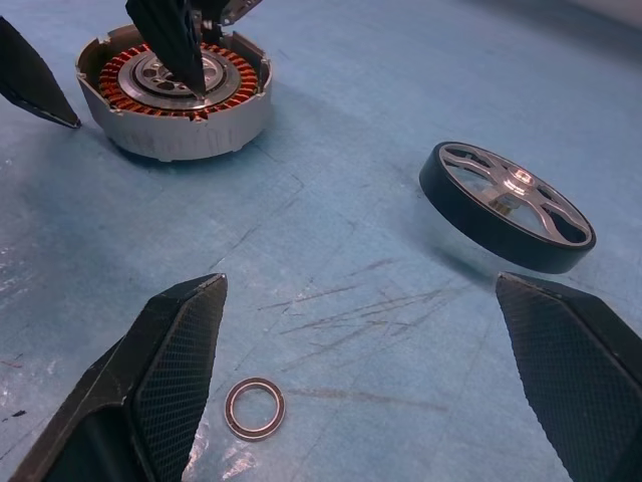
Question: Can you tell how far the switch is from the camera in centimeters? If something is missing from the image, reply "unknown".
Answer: unknown

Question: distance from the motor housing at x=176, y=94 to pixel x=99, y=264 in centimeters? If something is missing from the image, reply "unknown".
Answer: 9.1

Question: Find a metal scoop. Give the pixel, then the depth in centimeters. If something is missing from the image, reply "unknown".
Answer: unknown

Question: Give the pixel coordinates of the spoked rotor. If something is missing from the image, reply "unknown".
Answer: x=507, y=205

